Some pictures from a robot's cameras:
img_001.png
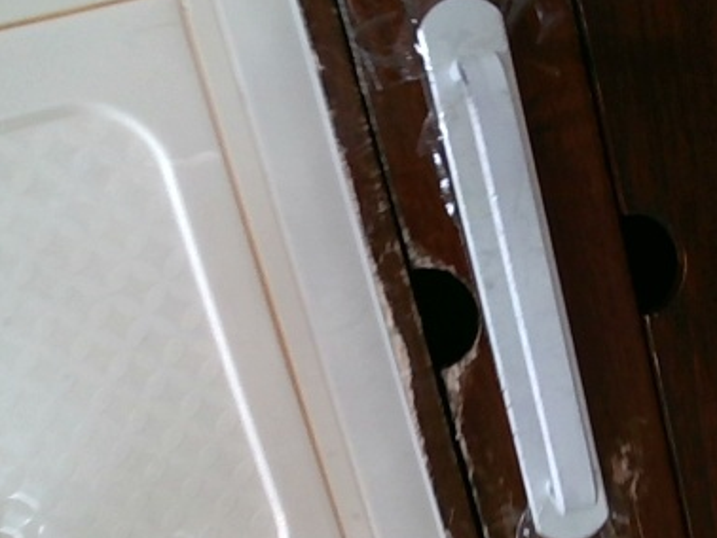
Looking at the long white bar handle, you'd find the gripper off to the left in this shot.
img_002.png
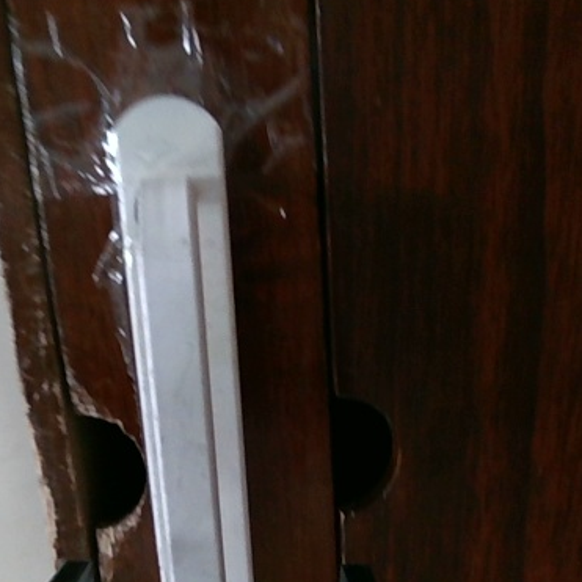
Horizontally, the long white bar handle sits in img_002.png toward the left.
